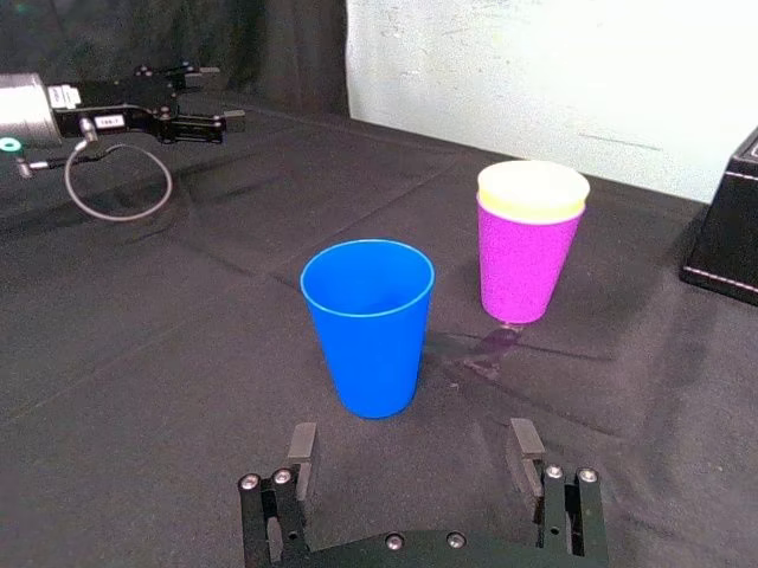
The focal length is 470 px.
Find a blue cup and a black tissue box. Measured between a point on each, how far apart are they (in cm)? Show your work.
Blue cup: at (367, 289), depth ~ 26.3 cm
Black tissue box: at (723, 263), depth ~ 31.9 cm
Difference across the image ~ 24.4 cm
Depth difference = 31.9 - 26.3 = 5.6 cm
Straight-line distance = sqrt(difference across the image**2 + depth difference**2) = sqrt(24.4**2 + 5.6**2) = 25.0 cm
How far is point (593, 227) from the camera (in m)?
0.41
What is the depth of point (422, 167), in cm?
53.6
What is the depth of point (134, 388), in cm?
27.8
